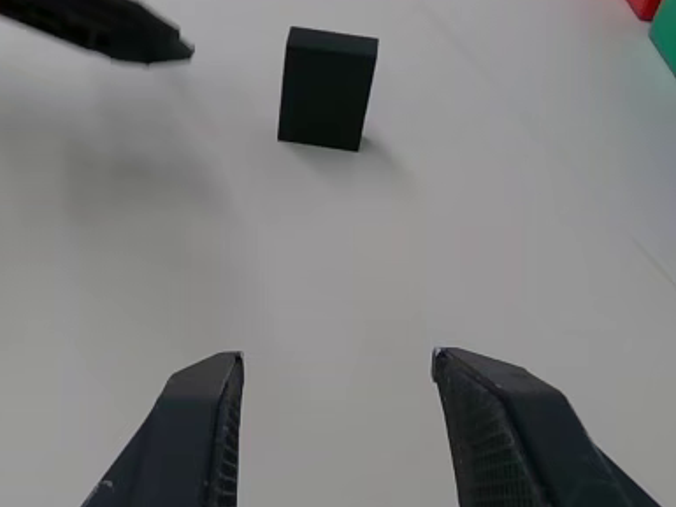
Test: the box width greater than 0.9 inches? Yes.
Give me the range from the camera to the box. 13 inches.
